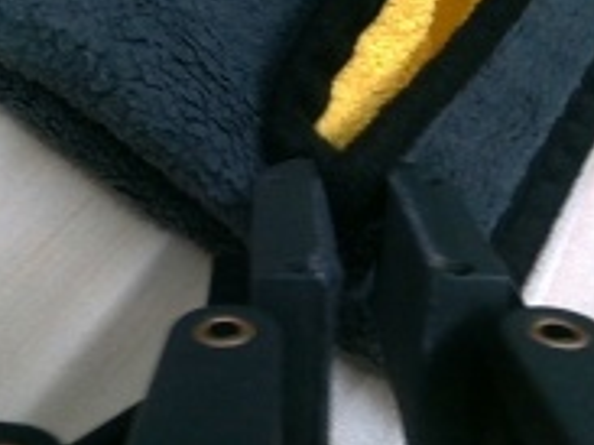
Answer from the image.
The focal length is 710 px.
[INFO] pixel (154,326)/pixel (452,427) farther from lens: pixel (154,326)
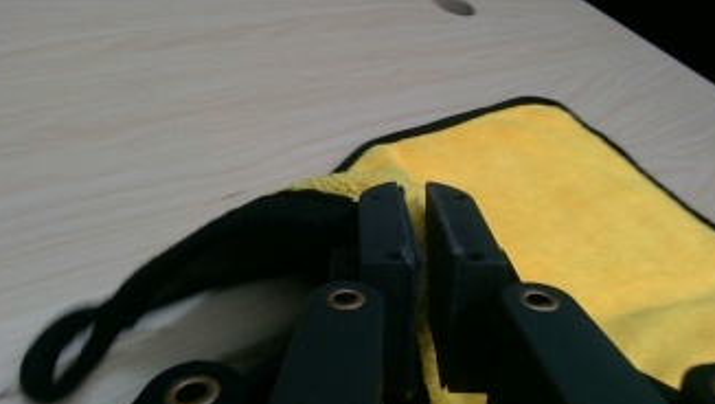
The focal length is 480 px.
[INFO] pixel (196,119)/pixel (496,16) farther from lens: pixel (496,16)
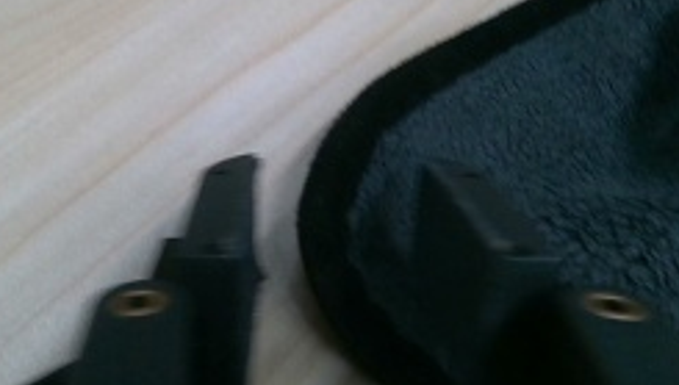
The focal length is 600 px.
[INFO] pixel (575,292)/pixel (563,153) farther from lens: pixel (563,153)
